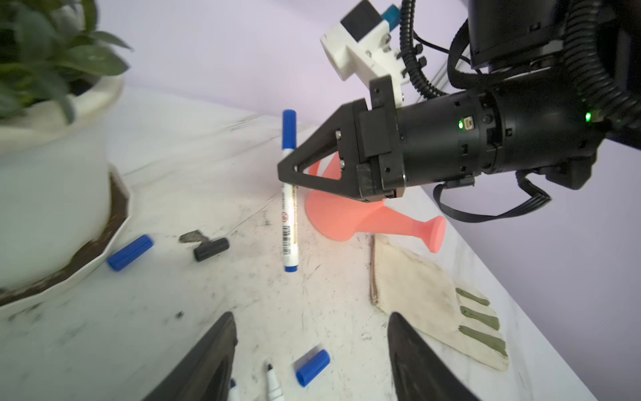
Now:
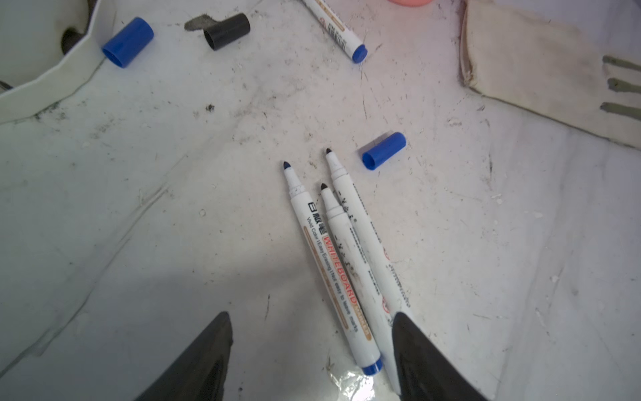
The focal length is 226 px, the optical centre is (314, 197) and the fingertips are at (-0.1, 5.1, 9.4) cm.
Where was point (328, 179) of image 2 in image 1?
[265, 397]
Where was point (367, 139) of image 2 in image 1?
[301, 352]
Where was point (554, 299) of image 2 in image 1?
out of view
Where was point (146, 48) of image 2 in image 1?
[141, 256]
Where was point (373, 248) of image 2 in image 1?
out of view
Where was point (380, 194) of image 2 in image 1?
out of view
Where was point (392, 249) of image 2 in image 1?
out of view
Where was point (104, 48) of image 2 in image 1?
[110, 260]
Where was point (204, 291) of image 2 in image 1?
out of view
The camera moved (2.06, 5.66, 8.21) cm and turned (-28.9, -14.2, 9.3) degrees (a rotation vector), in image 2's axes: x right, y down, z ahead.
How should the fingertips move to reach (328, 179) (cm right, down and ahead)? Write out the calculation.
Same point in image 1: (265, 397)
Lens distortion: small, but non-square pixels can throw off triangulation
Estimated depth: about 16.2 cm
Right of the camera = (x - centre x) * depth / focal length = (328 - 314) * 16.2 / 226 = 1.0 cm
Down from the camera = (y - centre y) * depth / focal length = (179 - 197) * 16.2 / 226 = -1.3 cm
Offset = (right, down, depth) - fingertips = (1.0, -1.3, 16.2) - (-0.1, 5.1, 9.4) = (1.1, -6.4, 6.8) cm
Would the fingertips close on that exact spot? no
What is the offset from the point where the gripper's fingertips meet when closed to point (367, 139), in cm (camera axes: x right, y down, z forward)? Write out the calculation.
Same point in image 1: (301, 352)
Lens distortion: small, but non-square pixels can throw off triangulation
Estimated depth: about 17.8 cm
Right of the camera: about 4.1 cm
Down from the camera: about -4.3 cm
Offset = (right, down, depth) - fingertips = (4.1, -4.3, 17.8) - (-0.1, 5.1, 9.4) = (4.2, -9.4, 8.4) cm
Would the fingertips close on that exact spot? no
